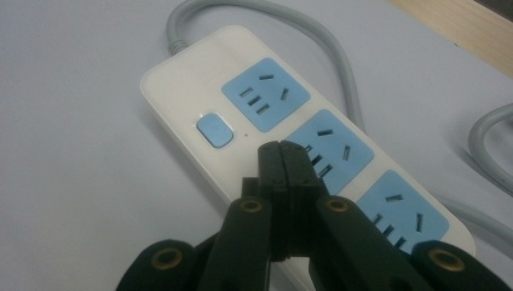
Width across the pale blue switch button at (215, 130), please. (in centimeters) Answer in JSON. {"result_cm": 1.2}
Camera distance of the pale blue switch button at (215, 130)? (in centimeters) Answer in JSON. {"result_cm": 12.5}
